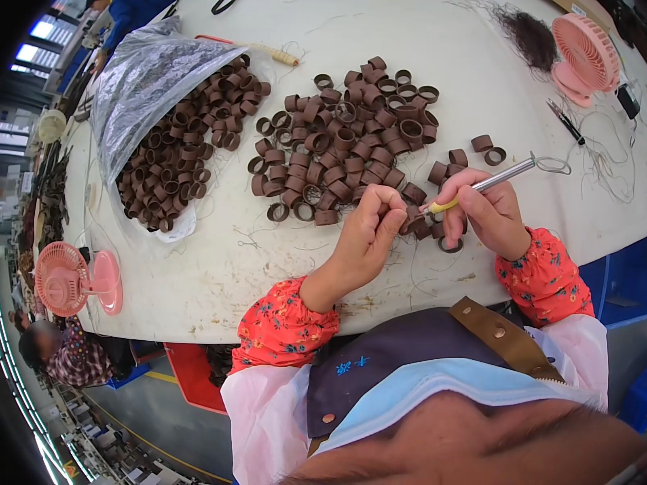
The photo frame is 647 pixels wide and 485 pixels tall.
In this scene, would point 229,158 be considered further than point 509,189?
Yes

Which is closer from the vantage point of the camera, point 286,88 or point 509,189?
point 509,189

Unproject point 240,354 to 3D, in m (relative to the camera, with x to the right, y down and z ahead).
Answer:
(-0.120, 0.158, 0.312)

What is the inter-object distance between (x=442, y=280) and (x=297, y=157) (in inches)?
10.74

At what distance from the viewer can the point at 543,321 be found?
0.23 metres

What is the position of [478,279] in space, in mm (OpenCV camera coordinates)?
(222, 53, 303)

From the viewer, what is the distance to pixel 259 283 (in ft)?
1.27

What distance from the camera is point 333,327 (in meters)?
0.30

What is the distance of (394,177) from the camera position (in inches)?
12.18

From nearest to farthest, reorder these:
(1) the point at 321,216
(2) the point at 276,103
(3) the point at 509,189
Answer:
(3) the point at 509,189, (1) the point at 321,216, (2) the point at 276,103

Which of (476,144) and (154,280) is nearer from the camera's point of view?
(476,144)

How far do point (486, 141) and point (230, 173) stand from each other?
0.41 m

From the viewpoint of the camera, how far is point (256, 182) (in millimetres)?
363

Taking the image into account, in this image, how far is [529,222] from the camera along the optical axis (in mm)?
279

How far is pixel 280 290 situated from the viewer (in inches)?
12.89

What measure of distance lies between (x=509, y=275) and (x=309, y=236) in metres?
0.29

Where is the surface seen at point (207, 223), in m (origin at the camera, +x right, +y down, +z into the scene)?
(-0.212, -0.035, 0.416)

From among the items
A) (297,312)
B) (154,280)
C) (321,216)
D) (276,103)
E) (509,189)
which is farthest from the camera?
(154,280)

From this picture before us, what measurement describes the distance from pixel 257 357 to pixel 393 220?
0.25 meters

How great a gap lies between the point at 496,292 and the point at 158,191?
1.971 ft

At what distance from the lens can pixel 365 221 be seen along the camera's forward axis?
24.1cm

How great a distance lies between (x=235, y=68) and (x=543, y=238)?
0.56 meters

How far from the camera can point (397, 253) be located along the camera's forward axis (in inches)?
13.16
